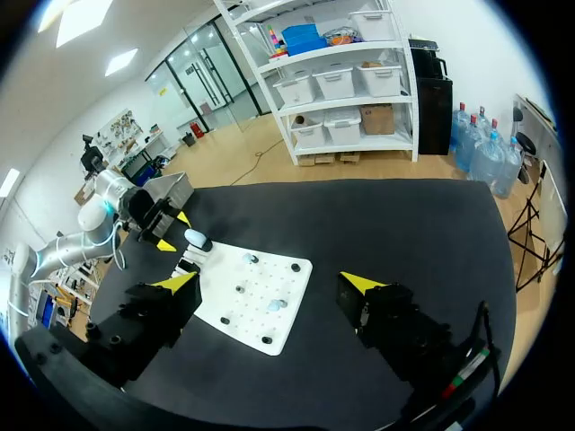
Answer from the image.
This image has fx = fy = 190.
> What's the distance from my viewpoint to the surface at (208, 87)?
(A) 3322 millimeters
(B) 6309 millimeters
A
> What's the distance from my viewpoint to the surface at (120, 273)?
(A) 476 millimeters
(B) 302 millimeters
A
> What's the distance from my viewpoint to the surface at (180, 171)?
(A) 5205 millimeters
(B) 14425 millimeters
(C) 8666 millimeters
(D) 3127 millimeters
D
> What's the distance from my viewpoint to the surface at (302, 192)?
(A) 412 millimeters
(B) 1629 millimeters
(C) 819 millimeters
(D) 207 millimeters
A
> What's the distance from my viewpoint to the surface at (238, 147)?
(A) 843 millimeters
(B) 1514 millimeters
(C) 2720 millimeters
C
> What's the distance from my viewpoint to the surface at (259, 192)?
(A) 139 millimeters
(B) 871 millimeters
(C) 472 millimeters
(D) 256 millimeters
C
